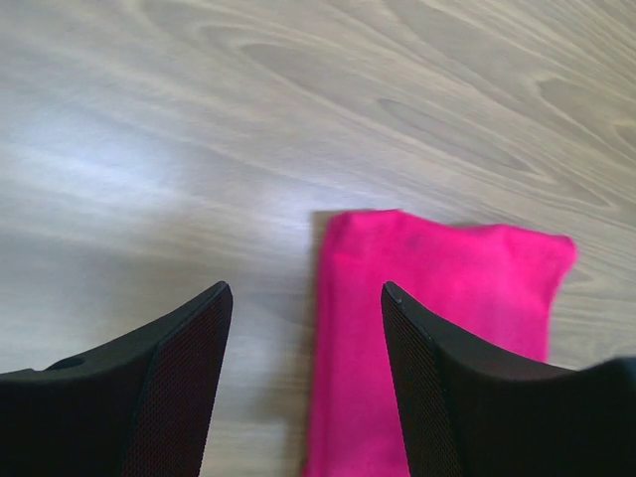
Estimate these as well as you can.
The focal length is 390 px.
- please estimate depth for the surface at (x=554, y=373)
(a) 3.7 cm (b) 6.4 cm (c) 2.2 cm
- b
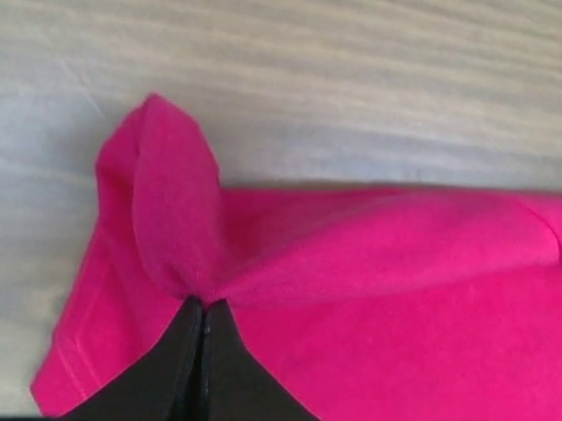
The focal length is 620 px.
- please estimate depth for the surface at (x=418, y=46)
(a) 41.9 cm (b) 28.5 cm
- b
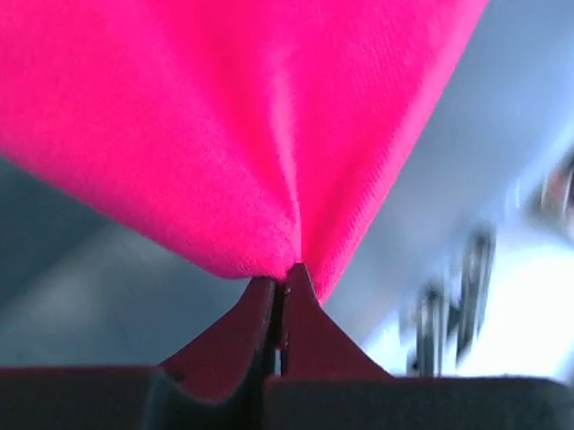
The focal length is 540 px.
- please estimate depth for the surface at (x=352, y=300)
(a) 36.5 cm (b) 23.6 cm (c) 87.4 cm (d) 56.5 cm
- d
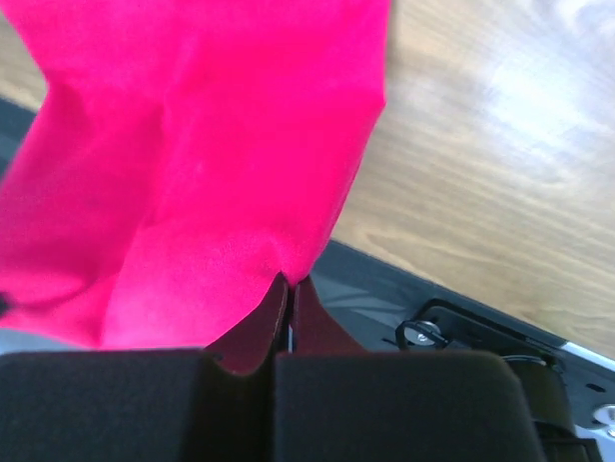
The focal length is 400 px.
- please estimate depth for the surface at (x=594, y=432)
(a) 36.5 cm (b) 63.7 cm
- a
